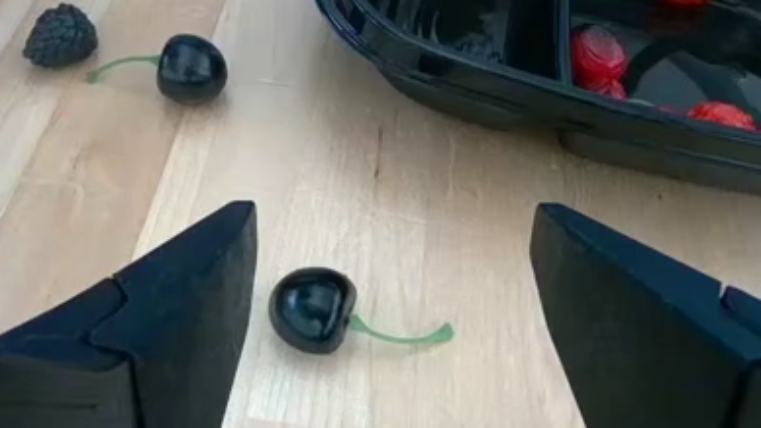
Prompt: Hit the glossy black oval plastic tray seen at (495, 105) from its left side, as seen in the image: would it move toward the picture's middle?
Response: no

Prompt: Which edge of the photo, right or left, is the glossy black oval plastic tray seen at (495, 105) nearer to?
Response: right

